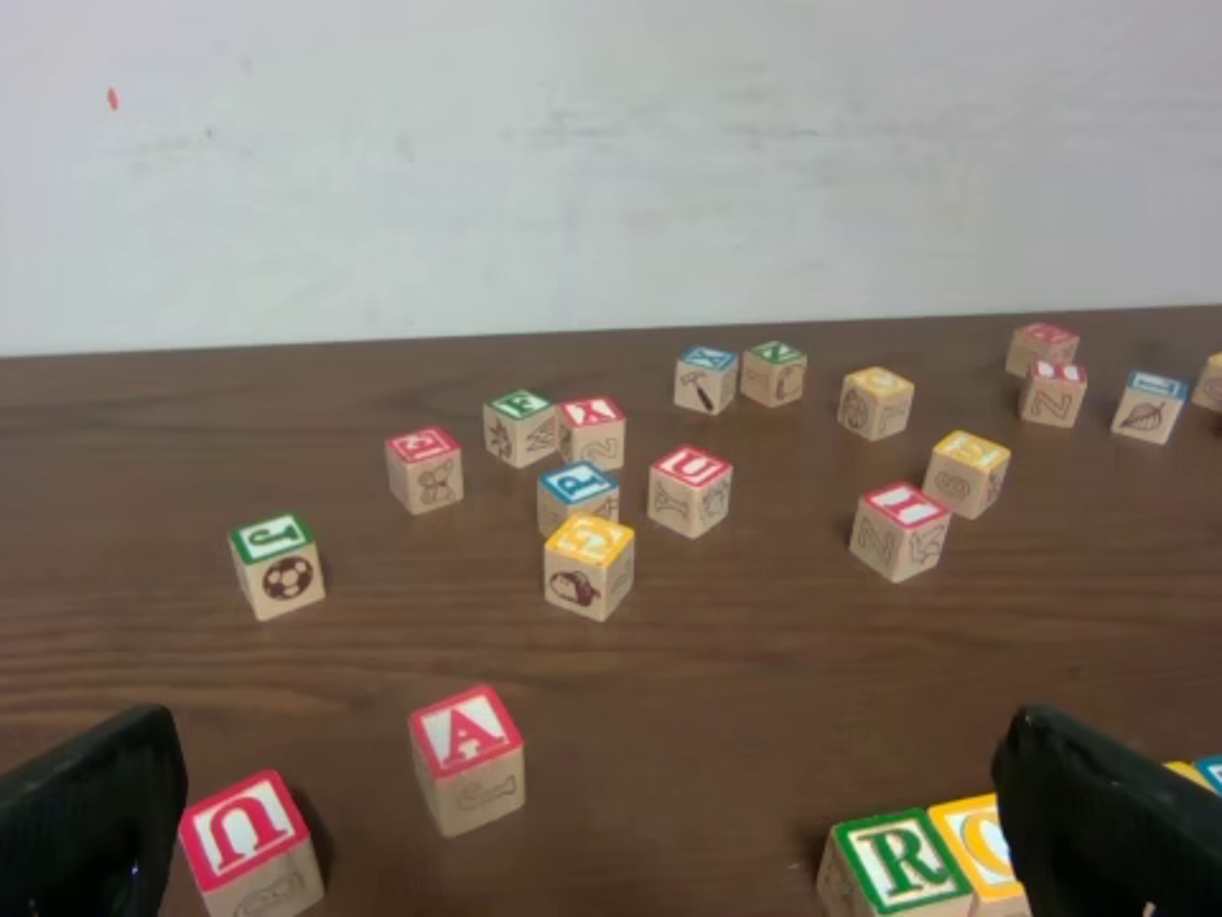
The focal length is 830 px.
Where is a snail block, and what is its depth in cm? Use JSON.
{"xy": [1151, 398], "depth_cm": 48.1}
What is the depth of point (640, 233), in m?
0.604
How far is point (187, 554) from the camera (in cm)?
39.7
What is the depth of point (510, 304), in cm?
62.3
